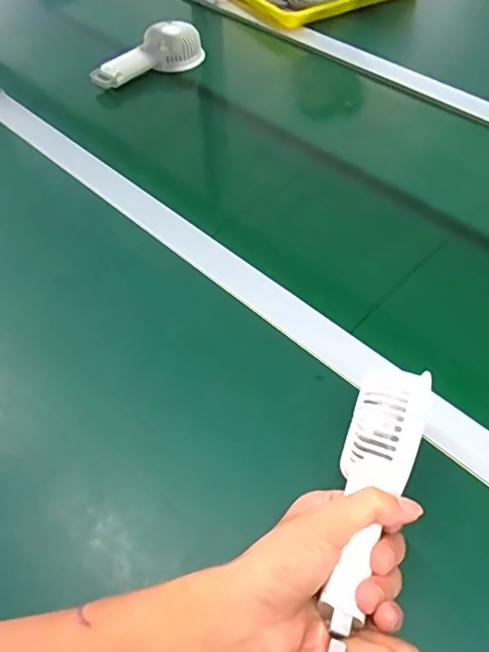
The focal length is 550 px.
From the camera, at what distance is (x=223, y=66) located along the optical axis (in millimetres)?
1109

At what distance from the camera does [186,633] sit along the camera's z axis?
0.29 metres

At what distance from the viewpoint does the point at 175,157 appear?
3.582 ft

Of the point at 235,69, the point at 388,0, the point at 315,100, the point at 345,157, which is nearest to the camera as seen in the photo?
the point at 388,0

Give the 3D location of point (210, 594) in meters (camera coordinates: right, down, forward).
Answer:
(-0.018, 0.144, 0.295)

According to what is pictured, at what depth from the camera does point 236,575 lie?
0.980ft

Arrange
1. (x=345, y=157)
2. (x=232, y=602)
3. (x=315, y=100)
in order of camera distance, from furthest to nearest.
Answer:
(x=345, y=157), (x=315, y=100), (x=232, y=602)

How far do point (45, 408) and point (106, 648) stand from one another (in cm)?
21.7

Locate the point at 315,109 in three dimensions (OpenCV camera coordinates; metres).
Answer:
(0.201, -0.614, 1.540)

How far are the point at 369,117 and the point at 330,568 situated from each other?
1.70 meters

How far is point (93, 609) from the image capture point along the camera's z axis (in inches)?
11.91

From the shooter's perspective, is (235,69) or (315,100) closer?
(235,69)

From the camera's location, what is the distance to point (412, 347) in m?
0.51

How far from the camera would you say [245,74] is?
3.892 ft

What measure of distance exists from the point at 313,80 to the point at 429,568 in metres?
1.34

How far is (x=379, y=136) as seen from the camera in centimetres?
183.1

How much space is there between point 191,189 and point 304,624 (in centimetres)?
104.5

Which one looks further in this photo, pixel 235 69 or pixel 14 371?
pixel 235 69

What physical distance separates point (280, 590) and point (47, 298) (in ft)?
1.16

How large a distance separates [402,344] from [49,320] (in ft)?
1.08

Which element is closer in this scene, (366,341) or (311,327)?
(311,327)

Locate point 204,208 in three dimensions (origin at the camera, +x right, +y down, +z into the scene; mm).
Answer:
(-97, -283, 1310)

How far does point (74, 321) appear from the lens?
510 millimetres
